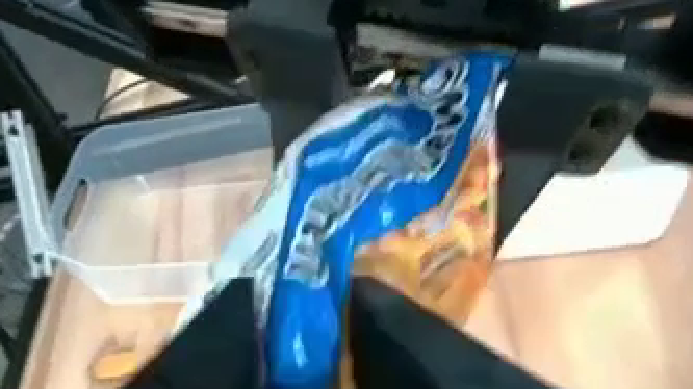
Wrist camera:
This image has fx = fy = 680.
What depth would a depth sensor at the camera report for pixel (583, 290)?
Seen from the camera, pixel (583, 290) lies at a depth of 46.6 centimetres.
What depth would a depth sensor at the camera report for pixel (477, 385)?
Seen from the camera, pixel (477, 385) lies at a depth of 7.2 centimetres.
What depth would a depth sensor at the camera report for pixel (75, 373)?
Seen from the camera, pixel (75, 373) lies at a depth of 50.3 centimetres.
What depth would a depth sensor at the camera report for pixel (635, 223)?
Seen from the camera, pixel (635, 223) lies at a depth of 47.3 centimetres.
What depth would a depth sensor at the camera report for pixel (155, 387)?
Seen from the camera, pixel (155, 387) lies at a depth of 6.7 centimetres.
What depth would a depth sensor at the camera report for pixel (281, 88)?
Seen from the camera, pixel (281, 88) lies at a depth of 17.3 centimetres.
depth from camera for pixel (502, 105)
The distance from the camera to pixel (502, 105) is 15.6 centimetres.
